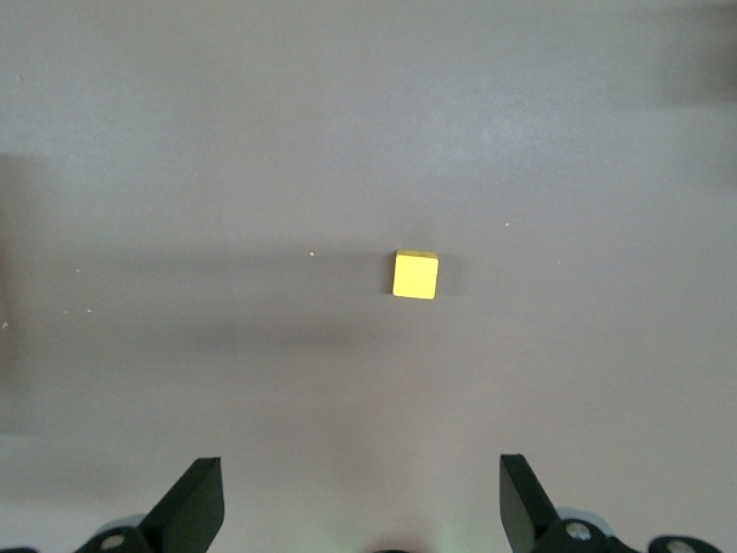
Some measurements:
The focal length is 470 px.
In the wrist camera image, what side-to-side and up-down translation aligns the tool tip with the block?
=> 4.2 cm right / 4.4 cm up
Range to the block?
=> 55.4 cm
